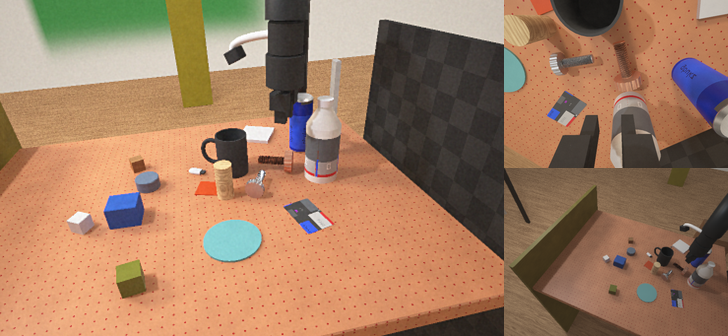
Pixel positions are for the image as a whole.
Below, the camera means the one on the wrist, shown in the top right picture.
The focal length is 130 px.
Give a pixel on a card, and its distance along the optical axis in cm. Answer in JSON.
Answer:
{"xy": [566, 109], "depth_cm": 29.2}

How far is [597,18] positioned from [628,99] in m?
0.144

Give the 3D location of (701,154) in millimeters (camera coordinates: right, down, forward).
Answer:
(261, 214, 399)

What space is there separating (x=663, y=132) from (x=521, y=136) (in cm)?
35.4

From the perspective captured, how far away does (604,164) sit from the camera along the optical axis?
38.1 cm

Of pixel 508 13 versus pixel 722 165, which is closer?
pixel 508 13

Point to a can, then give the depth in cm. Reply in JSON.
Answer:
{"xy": [709, 94], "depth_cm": 14.4}

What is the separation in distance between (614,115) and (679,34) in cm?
17.4

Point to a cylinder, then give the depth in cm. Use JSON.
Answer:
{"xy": [526, 28], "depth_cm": 15.2}

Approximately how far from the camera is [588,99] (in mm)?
280

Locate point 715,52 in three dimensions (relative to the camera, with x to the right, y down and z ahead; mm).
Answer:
(172, -54, 227)

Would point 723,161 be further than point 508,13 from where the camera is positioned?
Yes

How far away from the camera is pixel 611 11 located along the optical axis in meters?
0.201

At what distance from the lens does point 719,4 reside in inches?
7.43

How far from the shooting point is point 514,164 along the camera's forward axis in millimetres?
1898

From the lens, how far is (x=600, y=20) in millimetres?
207

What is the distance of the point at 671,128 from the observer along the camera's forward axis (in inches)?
12.22

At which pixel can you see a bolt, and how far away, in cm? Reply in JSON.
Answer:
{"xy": [626, 75], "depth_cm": 21.8}

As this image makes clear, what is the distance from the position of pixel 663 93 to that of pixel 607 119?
0.136 meters

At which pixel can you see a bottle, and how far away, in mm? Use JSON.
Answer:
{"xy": [641, 121], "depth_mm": 193}

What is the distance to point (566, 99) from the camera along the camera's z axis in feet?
0.919
